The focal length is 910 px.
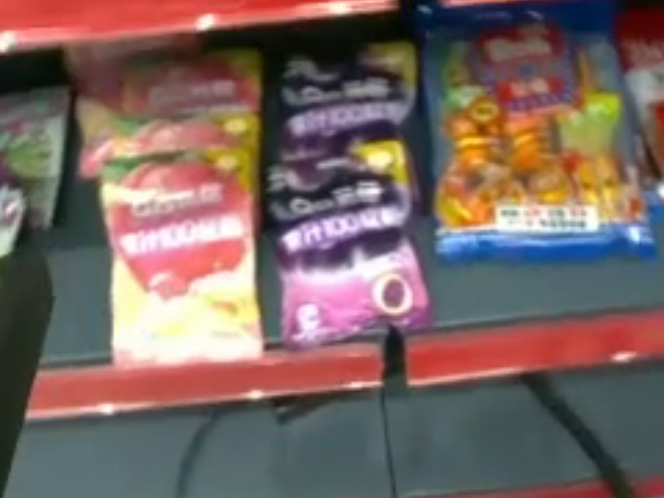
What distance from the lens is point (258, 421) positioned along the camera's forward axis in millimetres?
1040

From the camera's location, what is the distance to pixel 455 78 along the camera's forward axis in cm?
71.8

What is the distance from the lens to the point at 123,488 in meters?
1.019

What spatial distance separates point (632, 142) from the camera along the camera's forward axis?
27.34 inches

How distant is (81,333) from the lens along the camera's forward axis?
2.236ft

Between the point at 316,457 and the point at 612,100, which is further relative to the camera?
the point at 316,457

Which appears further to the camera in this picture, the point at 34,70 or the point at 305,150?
the point at 34,70

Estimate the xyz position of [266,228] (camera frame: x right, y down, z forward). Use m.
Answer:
(-0.051, -0.013, 0.701)

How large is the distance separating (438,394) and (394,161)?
1.356 ft

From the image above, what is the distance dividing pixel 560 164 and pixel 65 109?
1.343 feet

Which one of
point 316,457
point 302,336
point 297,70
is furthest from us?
point 316,457

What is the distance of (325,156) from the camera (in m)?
0.719

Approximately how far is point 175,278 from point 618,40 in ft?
1.362

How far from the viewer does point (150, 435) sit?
1040mm

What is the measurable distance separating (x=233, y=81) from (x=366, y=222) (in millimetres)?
170

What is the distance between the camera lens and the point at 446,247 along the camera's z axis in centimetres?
66.9

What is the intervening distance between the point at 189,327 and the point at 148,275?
52 mm

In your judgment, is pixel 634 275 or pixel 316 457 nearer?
pixel 634 275

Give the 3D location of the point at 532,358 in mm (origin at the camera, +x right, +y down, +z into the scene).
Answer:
(153, 85, 680)

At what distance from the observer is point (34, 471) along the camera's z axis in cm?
103.4

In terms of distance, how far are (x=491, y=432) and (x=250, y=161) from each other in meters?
0.491

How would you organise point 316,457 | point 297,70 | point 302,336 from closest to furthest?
point 302,336 → point 297,70 → point 316,457

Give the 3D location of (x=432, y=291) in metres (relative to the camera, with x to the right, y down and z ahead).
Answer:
(0.075, 0.034, 0.670)
